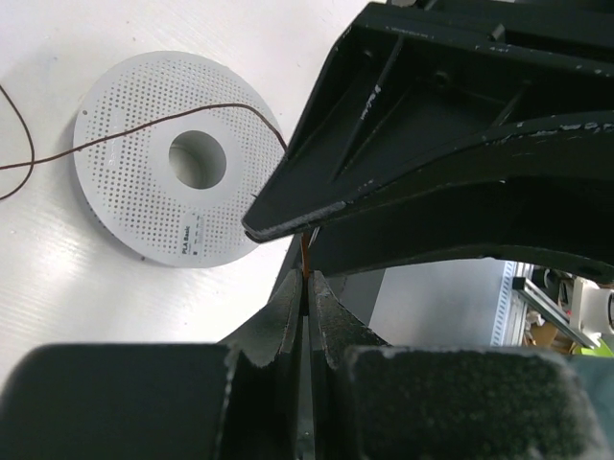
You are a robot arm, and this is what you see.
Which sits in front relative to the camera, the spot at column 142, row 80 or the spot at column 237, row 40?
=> spot at column 142, row 80
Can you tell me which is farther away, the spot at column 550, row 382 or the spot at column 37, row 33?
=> spot at column 37, row 33
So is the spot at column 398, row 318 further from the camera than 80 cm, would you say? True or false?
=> false
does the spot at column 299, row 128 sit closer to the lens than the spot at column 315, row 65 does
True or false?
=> true
